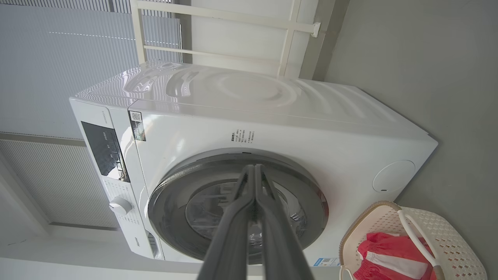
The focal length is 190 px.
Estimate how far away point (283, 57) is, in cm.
113.2
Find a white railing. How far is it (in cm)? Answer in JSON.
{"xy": [289, 23], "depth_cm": 103.6}
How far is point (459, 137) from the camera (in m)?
0.384
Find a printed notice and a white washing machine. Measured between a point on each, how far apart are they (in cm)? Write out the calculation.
Printed notice: pixel (242, 136), depth ≈ 39.9 cm
White washing machine: pixel (182, 121), depth ≈ 38.4 cm
Difference across the image ≈ 12.4 cm
Depth difference = 39.9 - 38.4 = 1.5 cm
Distance = √(difference across the image² + depth difference²) = √(12.4² + 1.5²) = 12.5 cm
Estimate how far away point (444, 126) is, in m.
0.419
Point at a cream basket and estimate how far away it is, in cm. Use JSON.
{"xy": [388, 218], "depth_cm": 46.9}
